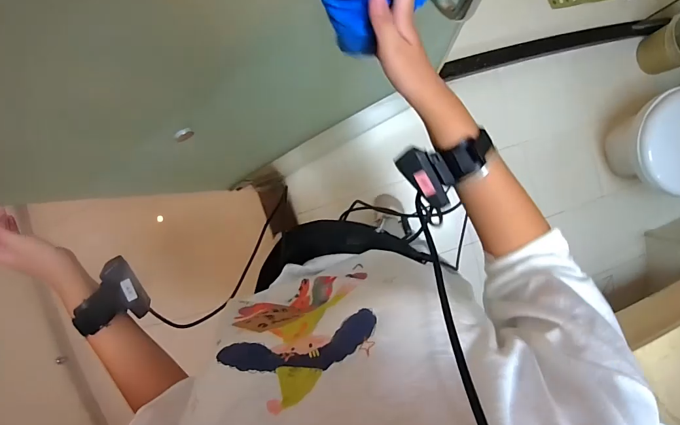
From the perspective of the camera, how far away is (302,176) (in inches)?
54.31

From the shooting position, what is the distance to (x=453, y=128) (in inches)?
14.57

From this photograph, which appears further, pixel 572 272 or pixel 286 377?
pixel 572 272

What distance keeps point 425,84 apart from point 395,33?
5.5cm

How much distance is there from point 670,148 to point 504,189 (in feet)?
3.30

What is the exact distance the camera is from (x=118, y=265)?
375mm

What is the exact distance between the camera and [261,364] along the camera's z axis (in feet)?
0.86

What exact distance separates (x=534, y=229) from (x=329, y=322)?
0.759ft

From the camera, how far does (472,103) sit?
1.18 metres

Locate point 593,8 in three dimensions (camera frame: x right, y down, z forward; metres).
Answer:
(1.011, -0.814, 1.206)

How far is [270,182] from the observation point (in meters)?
1.37

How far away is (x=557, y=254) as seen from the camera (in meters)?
0.36

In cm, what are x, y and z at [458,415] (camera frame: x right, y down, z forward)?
(6.9, 11.6, 20.3)

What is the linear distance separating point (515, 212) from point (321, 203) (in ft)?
3.19

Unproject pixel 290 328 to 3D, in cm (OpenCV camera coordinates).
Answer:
(-3.9, 9.3, 31.1)

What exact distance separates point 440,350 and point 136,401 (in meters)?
0.32

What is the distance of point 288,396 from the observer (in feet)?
0.78

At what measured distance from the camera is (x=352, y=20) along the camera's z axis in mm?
355

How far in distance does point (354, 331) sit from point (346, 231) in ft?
0.90
